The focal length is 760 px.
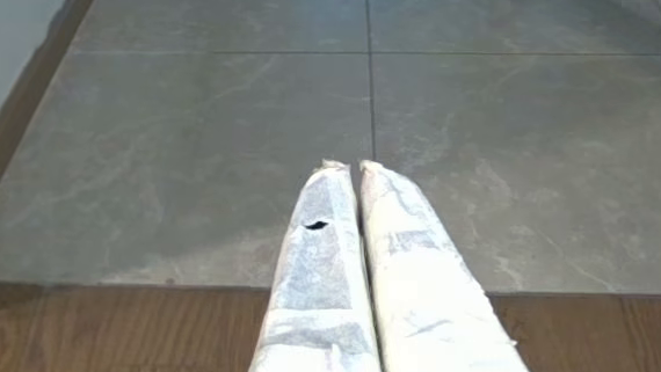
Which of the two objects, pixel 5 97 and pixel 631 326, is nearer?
pixel 631 326

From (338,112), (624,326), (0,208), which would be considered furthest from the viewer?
(338,112)

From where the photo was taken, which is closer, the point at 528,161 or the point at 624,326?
the point at 624,326

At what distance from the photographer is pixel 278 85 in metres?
1.383

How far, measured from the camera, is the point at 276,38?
1517mm

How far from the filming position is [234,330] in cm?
94.8

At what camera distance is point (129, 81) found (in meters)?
1.391

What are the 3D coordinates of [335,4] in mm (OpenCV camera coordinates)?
(7, -383, 1632)

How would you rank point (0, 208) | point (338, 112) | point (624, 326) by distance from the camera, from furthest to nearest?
point (338, 112) → point (0, 208) → point (624, 326)

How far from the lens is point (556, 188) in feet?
3.853

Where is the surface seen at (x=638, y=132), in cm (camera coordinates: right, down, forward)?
(50.6, -8.6, 128.8)

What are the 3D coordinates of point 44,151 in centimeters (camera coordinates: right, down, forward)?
(-47.2, -5.6, 122.6)

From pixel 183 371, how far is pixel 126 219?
29.6 centimetres

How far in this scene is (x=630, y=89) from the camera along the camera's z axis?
1387 mm

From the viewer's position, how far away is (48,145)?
48.71 inches

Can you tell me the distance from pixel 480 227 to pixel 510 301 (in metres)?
0.143

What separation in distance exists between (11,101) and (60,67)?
0.706 feet

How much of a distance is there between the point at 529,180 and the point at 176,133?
1.882 ft

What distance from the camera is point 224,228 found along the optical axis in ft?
3.580

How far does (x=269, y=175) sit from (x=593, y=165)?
1.672 ft

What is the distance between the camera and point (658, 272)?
1.044 metres

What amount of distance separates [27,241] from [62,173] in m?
0.157
